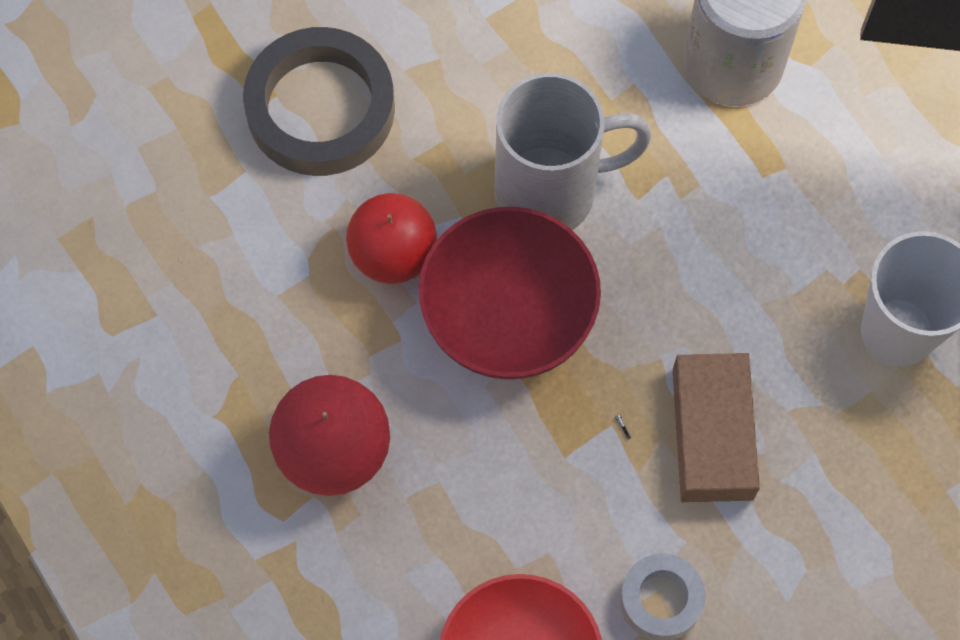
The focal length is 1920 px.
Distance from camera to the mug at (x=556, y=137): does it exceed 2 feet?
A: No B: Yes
B
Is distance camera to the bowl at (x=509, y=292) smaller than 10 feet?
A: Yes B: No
A
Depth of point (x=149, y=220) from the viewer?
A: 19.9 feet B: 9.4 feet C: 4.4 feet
C
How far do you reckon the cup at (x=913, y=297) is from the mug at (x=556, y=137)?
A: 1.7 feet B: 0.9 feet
B
